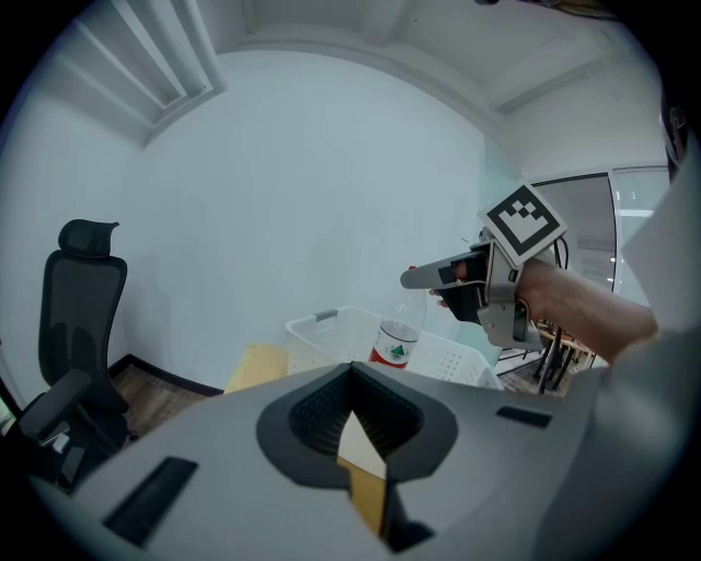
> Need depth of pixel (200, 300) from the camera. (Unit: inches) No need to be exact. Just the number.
29
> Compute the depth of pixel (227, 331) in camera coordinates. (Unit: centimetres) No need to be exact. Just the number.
81
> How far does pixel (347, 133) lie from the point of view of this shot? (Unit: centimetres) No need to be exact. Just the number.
78
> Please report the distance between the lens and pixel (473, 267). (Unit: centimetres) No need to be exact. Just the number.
15
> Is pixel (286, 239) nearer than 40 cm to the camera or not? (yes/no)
no
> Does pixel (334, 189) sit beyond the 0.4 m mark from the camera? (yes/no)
yes
